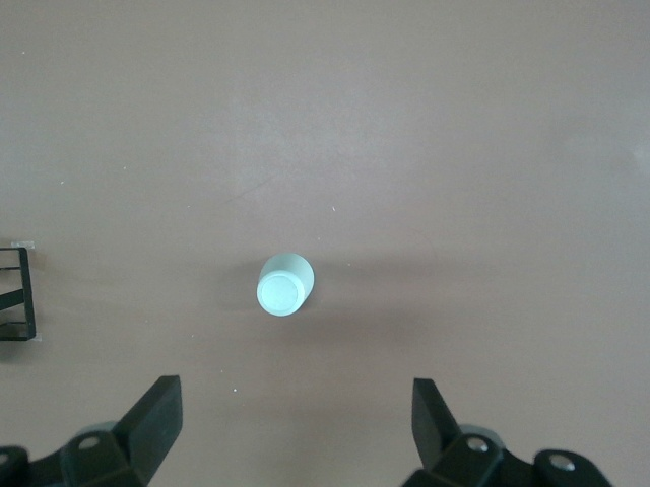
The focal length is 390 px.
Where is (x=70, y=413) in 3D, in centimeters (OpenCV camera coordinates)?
(-37.6, 24.7, 56.9)

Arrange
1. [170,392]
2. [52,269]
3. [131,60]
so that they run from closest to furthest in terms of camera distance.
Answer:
1. [170,392]
2. [131,60]
3. [52,269]

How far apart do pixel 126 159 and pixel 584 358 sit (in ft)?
2.30

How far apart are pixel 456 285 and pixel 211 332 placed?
35.0 cm

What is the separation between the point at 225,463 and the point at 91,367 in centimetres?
24.0

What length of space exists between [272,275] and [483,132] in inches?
13.22

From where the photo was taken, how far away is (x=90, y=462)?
99mm

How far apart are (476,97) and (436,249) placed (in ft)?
0.68

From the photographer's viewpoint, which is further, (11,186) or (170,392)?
(11,186)

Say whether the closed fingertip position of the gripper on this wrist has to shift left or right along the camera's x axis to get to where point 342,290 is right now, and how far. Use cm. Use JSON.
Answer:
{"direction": "right", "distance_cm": 3.2}

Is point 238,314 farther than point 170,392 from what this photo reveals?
Yes

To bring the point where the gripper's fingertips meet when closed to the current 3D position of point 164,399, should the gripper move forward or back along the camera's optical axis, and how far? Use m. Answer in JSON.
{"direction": "back", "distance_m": 0.031}

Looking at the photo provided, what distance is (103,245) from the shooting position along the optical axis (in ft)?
1.77

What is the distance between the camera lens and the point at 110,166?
0.53 m

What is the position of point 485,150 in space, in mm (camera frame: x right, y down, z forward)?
(212, -127, 525)

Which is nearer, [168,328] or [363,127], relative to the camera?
[363,127]

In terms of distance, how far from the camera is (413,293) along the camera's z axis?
0.55 metres

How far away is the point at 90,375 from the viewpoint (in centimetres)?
56.3

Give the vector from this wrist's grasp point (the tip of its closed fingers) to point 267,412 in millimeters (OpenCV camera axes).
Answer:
(-77, 184, 407)

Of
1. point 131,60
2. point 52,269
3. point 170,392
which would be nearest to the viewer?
point 170,392

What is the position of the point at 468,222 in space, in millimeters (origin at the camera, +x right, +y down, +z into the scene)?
(193, -31, 537)

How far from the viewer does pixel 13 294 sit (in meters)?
0.52

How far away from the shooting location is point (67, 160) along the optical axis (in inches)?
20.63

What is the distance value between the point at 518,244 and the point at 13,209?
694mm

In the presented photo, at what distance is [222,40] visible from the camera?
1.658ft

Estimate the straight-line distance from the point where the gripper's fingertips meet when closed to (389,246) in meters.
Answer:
0.39

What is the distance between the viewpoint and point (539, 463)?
3.80 inches
